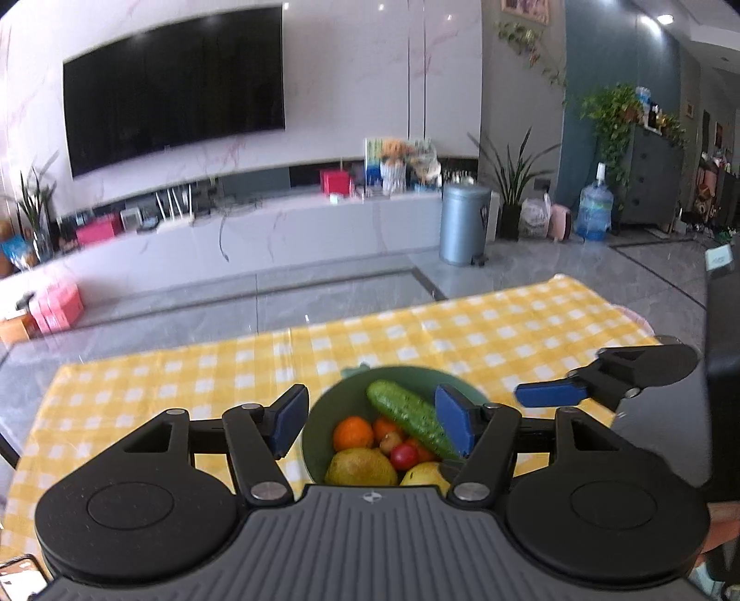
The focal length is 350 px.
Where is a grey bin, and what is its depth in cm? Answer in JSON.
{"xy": [462, 227], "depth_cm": 164.3}
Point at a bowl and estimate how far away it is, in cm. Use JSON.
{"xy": [319, 416], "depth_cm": 33.7}
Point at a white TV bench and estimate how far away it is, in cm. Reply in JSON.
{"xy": [277, 230], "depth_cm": 161.2}
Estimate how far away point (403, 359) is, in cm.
51.7
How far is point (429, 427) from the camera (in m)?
0.321
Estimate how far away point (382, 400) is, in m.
0.356
